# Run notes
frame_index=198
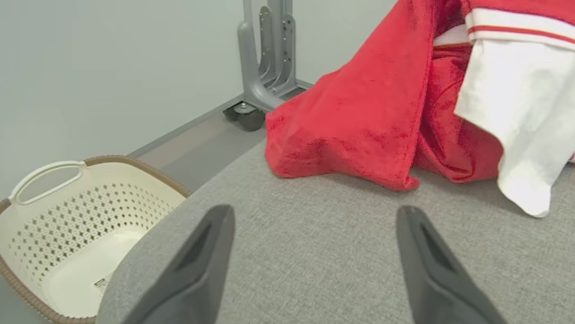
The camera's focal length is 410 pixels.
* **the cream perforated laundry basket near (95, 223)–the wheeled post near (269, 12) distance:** 55.1 cm
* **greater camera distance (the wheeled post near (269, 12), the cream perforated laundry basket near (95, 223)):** the wheeled post
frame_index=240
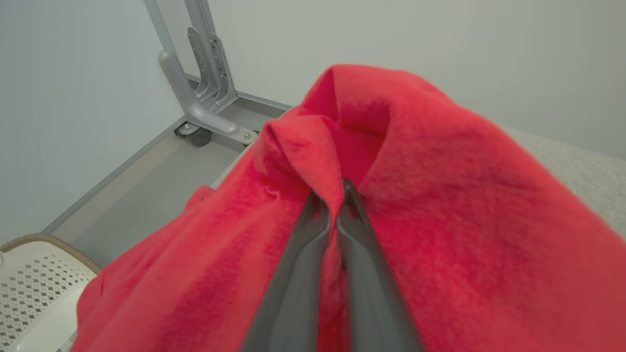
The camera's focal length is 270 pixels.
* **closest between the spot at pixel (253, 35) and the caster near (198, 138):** the spot at pixel (253, 35)
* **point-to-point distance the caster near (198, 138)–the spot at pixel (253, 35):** 30.5 cm
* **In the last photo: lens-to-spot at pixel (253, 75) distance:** 62.9 cm
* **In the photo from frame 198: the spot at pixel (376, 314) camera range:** 20.2 cm
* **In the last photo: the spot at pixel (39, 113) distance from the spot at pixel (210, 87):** 33.5 cm
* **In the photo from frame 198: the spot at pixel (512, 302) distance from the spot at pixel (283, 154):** 16.6 cm
